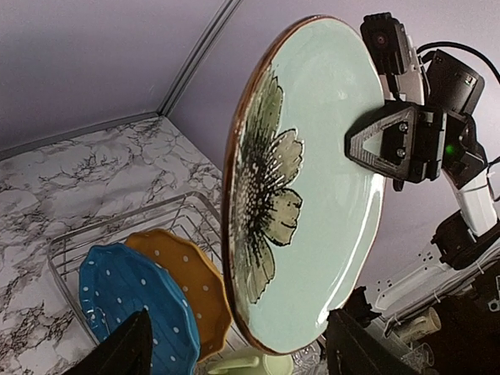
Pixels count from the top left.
* **lateral gap to the blue plate @ (120, 282):** Left 138 mm
* **fingertip plane to the blue plate @ (120, 282):** 165 mm
